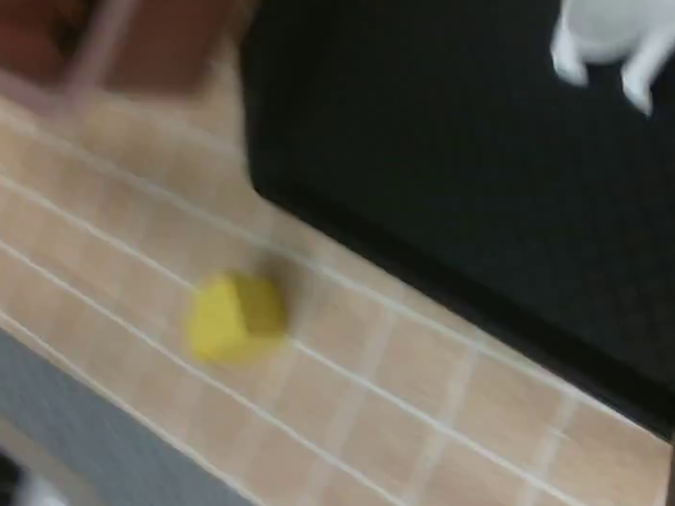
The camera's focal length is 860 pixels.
[request] closer one? point 145,186 / point 153,9
1: point 153,9
2: point 145,186
[reply] 1
[request] Roughly how much farther back than point 430,214 is point 183,126?
1: 1.2 centimetres
2: 12.5 centimetres
3: 5.8 centimetres
4: 2.7 centimetres
[reply] 2
[request] Estimate the real-world distance between point 145,186 and point 430,214.
1: 20.9 centimetres
2: 86.1 centimetres
3: 42.4 centimetres
4: 10.3 centimetres
[reply] 1
[request] How far does point 218,365 lie from the point of view of this shot?
1: 99.2 centimetres
2: 46.8 centimetres
[reply] 2
[request] Where along the depth axis is point 358,182, counting from the camera?
1: 41.9 centimetres
2: 82.1 centimetres
[reply] 1
[request] Compute the depth of point 129,437 in camera coordinates.
1: 160.5 centimetres
2: 88.6 centimetres
[reply] 1
